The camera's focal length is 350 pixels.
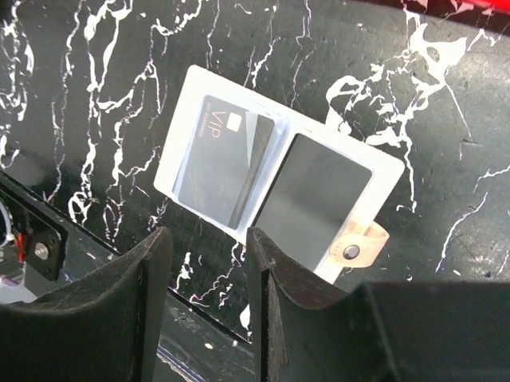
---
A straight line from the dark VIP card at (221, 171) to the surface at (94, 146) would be 0.134 m long.
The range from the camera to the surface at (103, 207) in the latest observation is 0.317 m.
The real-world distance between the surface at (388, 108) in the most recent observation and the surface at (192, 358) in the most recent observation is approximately 0.266 m.
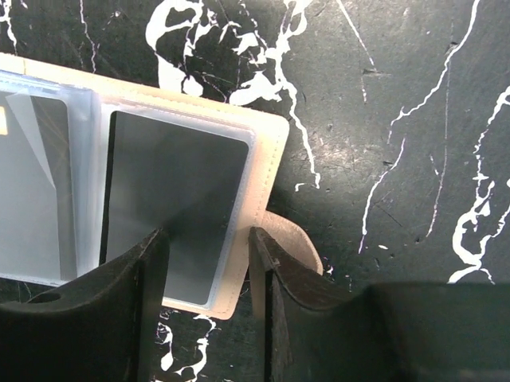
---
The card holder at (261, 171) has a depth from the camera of 0.142 m.
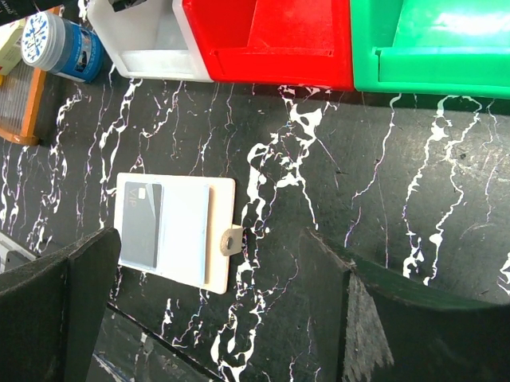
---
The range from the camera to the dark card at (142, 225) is 0.352 m.
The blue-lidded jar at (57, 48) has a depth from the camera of 0.365 m.
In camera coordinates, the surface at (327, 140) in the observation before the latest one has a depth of 0.138 m.
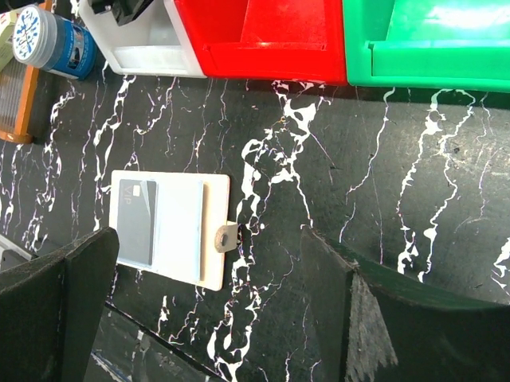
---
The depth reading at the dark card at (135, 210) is 0.353 m.
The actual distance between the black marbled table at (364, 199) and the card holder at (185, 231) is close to 0.161 m.
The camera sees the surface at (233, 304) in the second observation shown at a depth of 0.172 m.
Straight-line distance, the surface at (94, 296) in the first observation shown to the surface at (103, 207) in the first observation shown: 0.269 m.
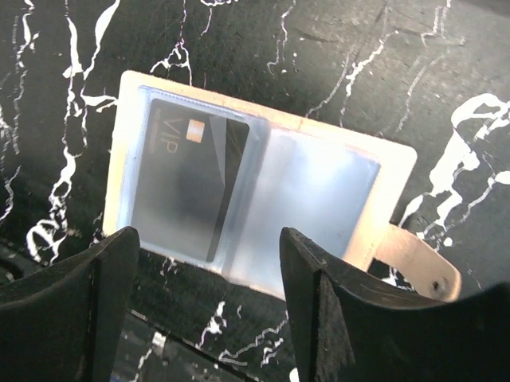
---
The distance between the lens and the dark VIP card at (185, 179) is 0.191 m.
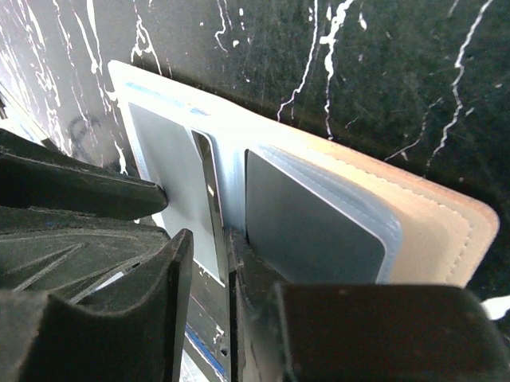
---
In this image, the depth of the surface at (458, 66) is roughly 0.067 m.
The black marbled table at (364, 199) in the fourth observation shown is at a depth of 0.253 m.
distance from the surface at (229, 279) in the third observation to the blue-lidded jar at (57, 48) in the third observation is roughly 0.314 m
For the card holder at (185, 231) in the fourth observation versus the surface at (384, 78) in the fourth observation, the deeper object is the card holder at (185, 231) in the fourth observation.
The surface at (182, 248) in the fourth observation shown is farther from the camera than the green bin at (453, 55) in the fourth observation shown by 0.129 m.
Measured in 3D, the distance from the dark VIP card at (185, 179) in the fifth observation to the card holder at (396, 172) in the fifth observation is 0.110 m.
